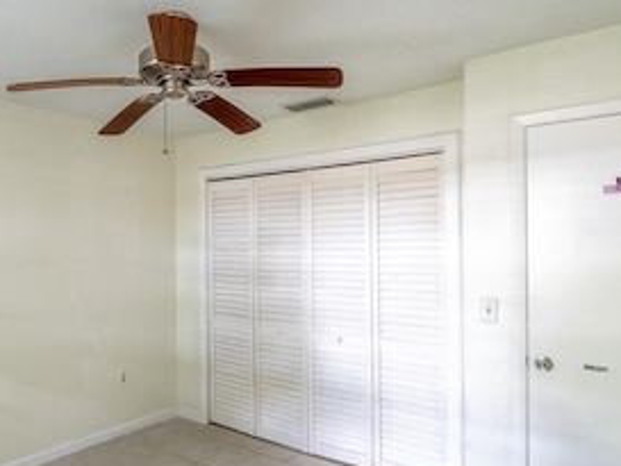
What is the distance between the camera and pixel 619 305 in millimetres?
2598

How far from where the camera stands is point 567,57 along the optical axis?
270cm

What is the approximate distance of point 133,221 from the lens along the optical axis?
12.5 feet

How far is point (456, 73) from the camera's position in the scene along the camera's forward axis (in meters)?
3.11

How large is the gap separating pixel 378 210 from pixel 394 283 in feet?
1.55

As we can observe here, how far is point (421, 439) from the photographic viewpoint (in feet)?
10.9

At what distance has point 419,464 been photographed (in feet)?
10.9

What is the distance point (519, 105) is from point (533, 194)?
1.42 ft

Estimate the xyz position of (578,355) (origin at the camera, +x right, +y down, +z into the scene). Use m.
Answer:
(1.12, 0.57, 2.66)

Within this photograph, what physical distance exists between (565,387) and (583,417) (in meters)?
0.14

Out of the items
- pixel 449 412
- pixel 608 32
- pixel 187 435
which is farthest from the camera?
pixel 187 435

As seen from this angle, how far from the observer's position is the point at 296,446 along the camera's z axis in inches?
146

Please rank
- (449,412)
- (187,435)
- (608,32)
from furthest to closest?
1. (187,435)
2. (449,412)
3. (608,32)

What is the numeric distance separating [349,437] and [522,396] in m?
1.22

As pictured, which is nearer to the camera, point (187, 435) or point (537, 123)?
point (537, 123)

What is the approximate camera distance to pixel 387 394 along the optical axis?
3.41m

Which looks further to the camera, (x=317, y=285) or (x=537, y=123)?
(x=317, y=285)

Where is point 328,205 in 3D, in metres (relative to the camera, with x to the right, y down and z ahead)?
(0.05, -0.18, 3.63)

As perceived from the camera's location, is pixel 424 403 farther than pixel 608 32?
Yes

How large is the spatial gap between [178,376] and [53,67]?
2810 mm

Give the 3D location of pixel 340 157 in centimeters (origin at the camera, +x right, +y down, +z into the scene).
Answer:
(12, -49, 356)

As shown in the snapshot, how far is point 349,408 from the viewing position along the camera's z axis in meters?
3.53

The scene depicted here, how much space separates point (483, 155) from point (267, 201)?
1.57 meters
